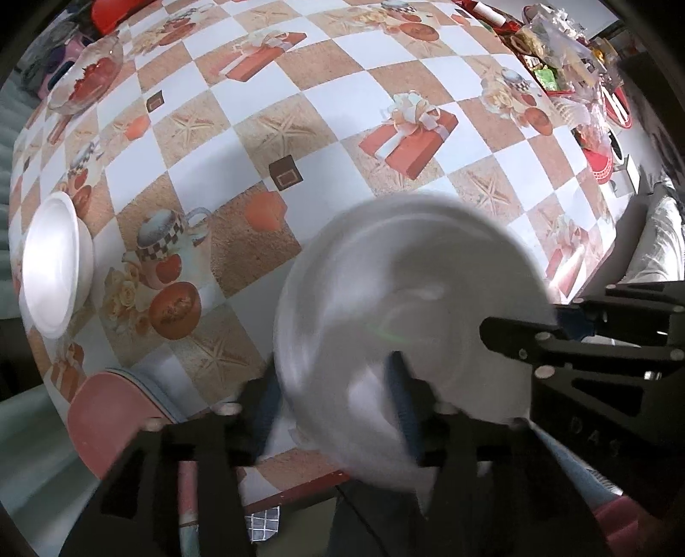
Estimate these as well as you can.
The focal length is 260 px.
Give an estimate of the distance between the surface at (183,357) and the surface at (158,258). Roughly is fine.
Answer: approx 0.08 m
Using depth, how far is the surface at (164,168) from the surface at (463,189)? Roughly is fine.
Answer: Best guess: 0.25 m.
As seen in the photo, which lies farther from the camera: the surface at (480,433) or the surface at (425,219)?
Answer: The more distant is the surface at (425,219).
